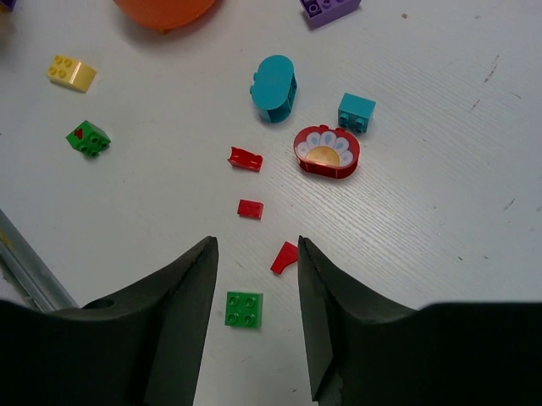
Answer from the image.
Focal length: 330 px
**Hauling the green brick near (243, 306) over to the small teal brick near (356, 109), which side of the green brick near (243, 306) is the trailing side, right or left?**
left

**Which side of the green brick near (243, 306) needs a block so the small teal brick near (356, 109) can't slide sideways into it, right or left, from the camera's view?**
right

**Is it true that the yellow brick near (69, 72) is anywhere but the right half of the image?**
yes

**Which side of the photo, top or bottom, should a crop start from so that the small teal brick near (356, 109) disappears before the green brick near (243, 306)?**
top

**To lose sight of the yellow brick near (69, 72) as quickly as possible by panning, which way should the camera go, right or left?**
right

